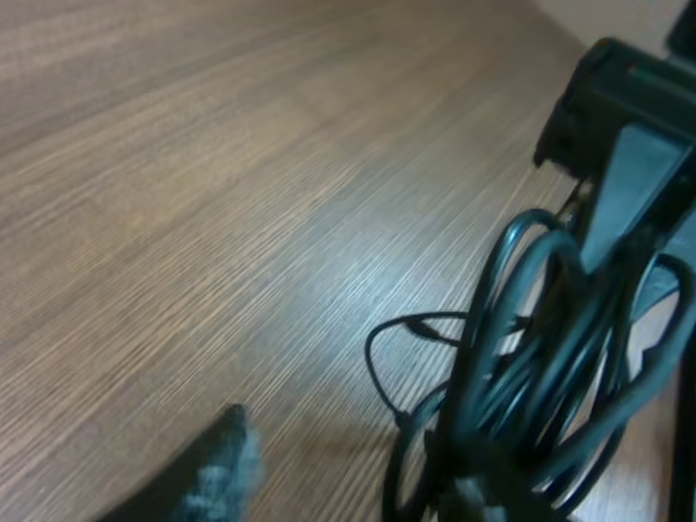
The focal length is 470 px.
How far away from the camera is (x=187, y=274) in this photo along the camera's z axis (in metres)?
0.291

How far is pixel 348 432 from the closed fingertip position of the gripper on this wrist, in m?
0.199

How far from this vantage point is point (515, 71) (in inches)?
24.28

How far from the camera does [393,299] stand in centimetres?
34.7

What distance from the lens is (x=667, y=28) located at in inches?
27.83

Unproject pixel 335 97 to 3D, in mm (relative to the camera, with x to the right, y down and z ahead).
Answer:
(-12, -152, 438)

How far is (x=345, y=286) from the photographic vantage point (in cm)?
33.4

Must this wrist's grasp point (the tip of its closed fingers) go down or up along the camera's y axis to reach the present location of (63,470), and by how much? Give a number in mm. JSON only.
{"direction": "down", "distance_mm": 64}

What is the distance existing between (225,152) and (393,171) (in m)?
0.147

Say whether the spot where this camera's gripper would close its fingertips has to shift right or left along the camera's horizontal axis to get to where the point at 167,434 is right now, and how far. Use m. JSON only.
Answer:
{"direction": "left", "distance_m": 0.092}

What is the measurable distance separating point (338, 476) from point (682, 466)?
291 millimetres

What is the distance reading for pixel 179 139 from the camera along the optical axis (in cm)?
34.1

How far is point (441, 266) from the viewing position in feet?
1.255

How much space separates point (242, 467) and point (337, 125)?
1.208 ft

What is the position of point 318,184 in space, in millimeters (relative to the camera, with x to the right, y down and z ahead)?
(-24, -60, 374)

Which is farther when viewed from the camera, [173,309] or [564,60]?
[564,60]

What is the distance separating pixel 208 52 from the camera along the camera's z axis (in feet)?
1.309

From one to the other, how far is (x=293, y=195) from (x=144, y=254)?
119 millimetres

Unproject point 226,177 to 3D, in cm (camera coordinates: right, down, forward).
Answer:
(-8.8, -6.0, 34.0)

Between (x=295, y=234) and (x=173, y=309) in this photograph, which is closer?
(x=173, y=309)

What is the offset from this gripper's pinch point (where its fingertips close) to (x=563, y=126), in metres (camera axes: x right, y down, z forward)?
(0.082, -0.084, 0.081)

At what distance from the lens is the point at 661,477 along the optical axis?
0.365 metres

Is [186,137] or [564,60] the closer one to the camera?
[186,137]

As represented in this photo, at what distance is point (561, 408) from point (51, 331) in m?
0.247

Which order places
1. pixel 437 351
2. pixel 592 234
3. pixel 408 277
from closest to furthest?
pixel 592 234 < pixel 437 351 < pixel 408 277

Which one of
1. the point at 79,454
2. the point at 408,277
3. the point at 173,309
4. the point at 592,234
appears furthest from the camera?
the point at 408,277

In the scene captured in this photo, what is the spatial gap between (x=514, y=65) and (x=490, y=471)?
65.7cm
